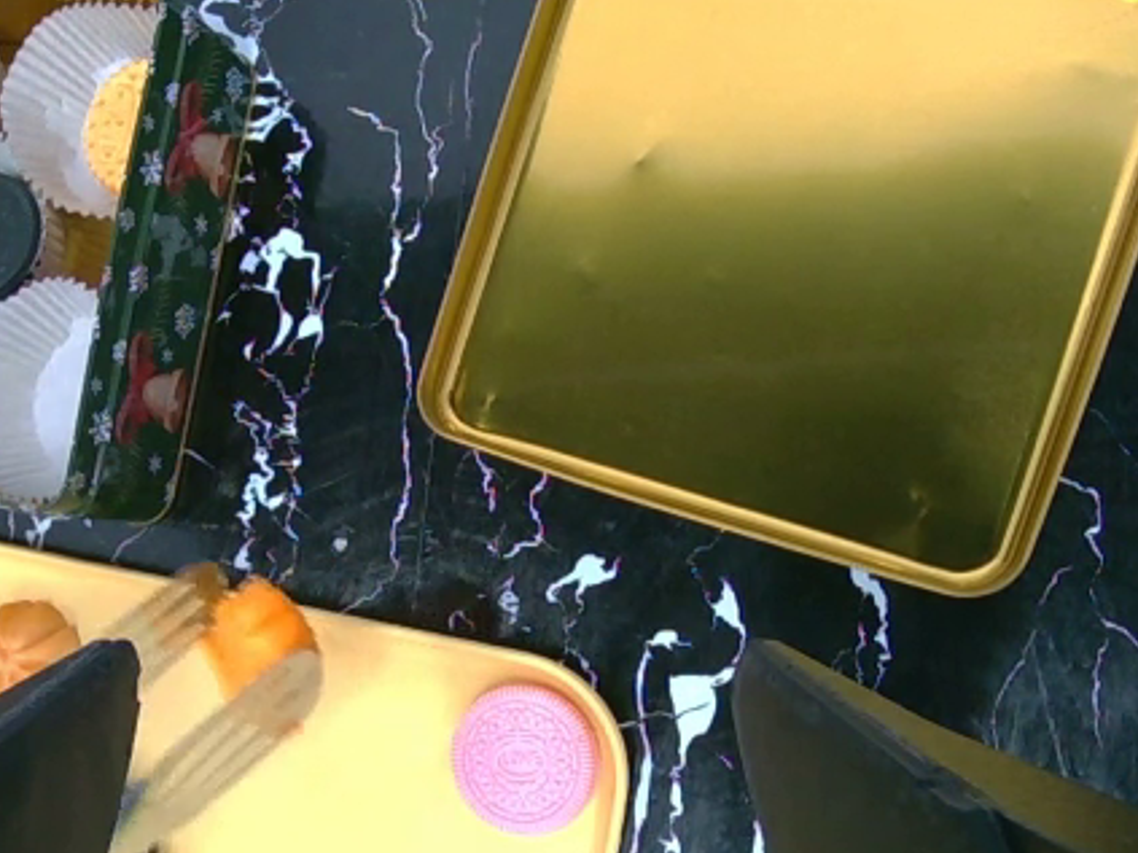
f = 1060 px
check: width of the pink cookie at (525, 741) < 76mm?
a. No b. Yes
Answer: b. Yes
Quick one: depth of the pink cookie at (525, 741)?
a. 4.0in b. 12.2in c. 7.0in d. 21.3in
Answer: b. 12.2in
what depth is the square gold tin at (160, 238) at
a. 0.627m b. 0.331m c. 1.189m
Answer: b. 0.331m
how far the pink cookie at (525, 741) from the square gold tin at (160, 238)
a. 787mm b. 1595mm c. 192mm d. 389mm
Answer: c. 192mm
